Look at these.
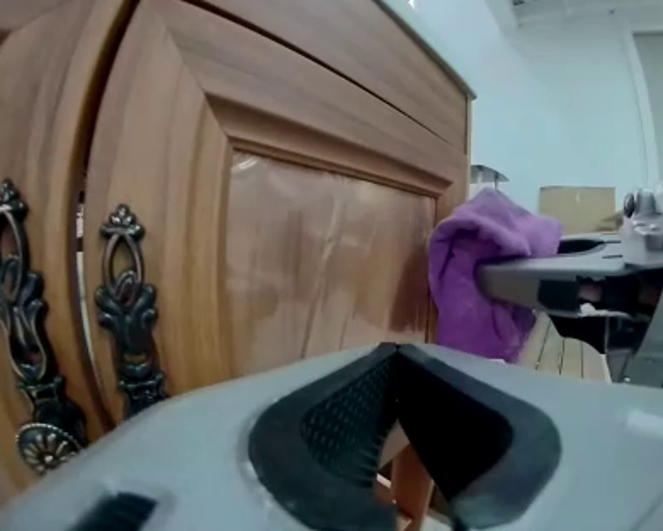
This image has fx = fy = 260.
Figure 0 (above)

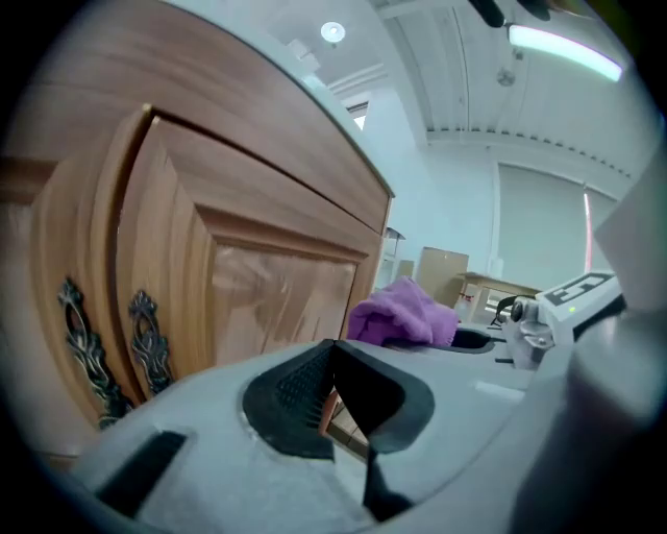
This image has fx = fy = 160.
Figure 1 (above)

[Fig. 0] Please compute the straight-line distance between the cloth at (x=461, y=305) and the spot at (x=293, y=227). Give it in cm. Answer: 14 centimeters
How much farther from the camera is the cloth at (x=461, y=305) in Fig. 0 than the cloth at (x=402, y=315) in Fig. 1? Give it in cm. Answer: 6 centimeters
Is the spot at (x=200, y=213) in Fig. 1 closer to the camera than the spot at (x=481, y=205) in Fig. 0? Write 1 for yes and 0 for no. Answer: 1
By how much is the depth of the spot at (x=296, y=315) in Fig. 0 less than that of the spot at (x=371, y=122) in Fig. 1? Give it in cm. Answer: 248 centimeters
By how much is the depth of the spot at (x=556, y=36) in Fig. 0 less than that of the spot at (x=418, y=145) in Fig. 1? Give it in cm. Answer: 87 centimeters
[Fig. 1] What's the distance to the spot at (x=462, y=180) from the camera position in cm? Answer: 175 centimeters
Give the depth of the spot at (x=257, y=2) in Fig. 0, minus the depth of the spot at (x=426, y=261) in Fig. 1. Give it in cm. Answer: -192 centimeters
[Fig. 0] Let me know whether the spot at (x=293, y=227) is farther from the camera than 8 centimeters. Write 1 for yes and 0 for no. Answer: 1
